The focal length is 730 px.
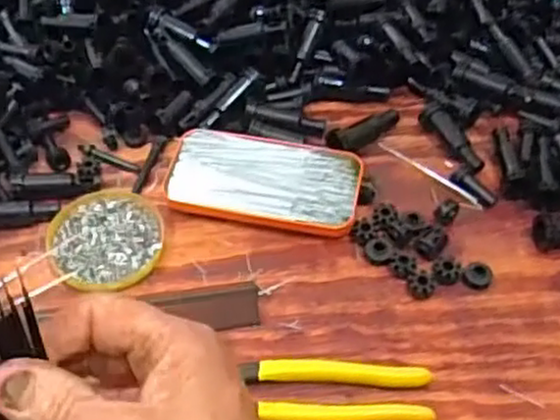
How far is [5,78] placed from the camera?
0.60 m

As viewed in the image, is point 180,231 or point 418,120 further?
point 418,120

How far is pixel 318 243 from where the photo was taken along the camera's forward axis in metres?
0.54

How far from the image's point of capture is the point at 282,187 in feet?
1.81

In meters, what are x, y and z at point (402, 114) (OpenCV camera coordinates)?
(0.104, -0.081, 0.629)

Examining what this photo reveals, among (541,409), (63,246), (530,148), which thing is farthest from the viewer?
(530,148)

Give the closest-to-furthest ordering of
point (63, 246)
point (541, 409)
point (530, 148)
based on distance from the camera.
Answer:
point (541, 409) → point (63, 246) → point (530, 148)

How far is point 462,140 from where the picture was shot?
59.3 centimetres

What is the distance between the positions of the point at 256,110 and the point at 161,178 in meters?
0.10

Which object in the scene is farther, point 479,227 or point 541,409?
point 479,227

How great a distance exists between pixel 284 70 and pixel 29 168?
0.756 feet

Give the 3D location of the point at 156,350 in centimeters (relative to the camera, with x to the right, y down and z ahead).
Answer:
(-4.6, 5.3, 27.4)

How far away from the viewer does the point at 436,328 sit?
501 millimetres

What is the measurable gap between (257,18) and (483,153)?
22.2 cm

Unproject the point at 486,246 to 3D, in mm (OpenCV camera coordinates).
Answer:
(150, 27, 540)

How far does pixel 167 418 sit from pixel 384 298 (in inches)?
11.14

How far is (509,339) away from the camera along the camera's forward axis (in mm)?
497

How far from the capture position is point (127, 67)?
614 mm

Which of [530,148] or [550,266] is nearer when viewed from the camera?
[550,266]

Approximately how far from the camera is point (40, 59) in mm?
616

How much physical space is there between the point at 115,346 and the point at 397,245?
11.48 inches

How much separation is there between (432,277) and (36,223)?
293mm

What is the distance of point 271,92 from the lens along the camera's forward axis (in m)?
0.63
